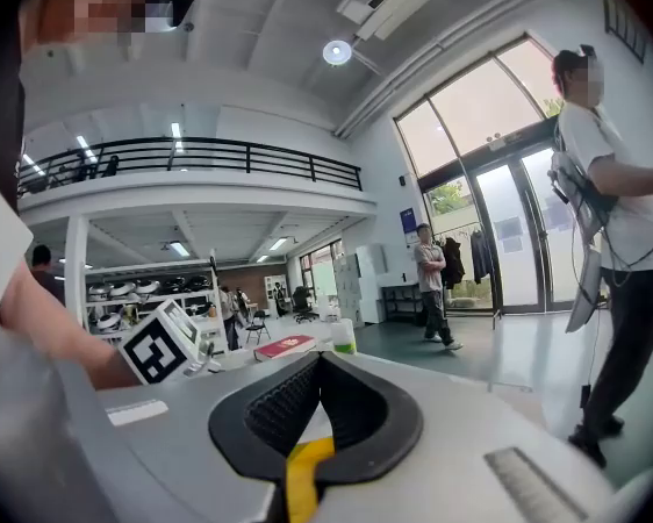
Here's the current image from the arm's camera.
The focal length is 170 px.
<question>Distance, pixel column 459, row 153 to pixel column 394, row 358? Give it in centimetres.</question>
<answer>approx. 336.8 cm</answer>
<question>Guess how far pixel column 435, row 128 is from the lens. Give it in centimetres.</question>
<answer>approx. 260.5 cm</answer>
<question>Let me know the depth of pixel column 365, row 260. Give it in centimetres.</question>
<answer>approx. 359.8 cm</answer>
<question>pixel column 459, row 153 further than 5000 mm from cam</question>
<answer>no</answer>
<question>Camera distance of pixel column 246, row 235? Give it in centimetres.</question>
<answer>approx. 425.1 cm</answer>
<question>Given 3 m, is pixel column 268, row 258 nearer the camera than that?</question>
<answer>no</answer>
